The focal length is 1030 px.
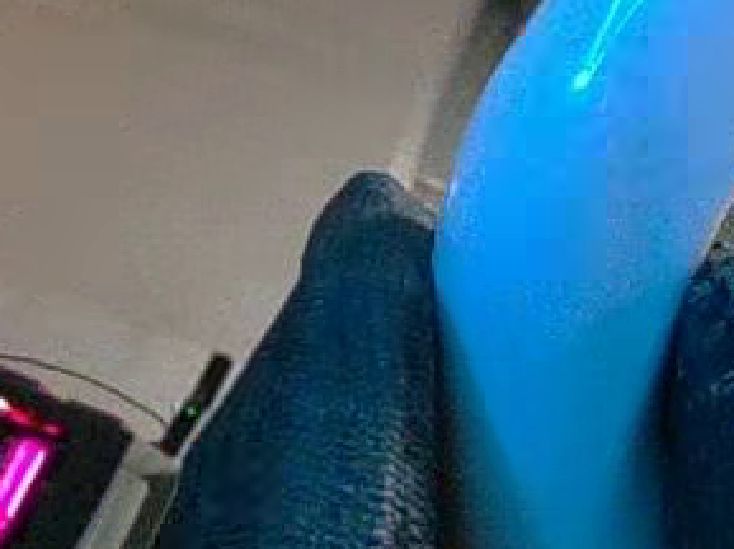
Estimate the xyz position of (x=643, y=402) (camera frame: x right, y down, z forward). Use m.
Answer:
(0.021, 0.009, 0.077)

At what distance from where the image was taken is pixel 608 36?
0.07 meters

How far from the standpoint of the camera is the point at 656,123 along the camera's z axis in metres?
0.07

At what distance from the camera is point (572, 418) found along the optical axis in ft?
0.25

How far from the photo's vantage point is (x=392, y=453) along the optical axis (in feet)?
0.21

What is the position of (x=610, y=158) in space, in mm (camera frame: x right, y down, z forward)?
(18, -8, 72)

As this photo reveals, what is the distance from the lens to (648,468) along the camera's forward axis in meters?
0.08

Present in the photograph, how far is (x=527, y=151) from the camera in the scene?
74 mm

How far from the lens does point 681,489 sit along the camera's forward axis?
0.228 feet

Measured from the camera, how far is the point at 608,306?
2.93 inches

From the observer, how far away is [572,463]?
0.256ft
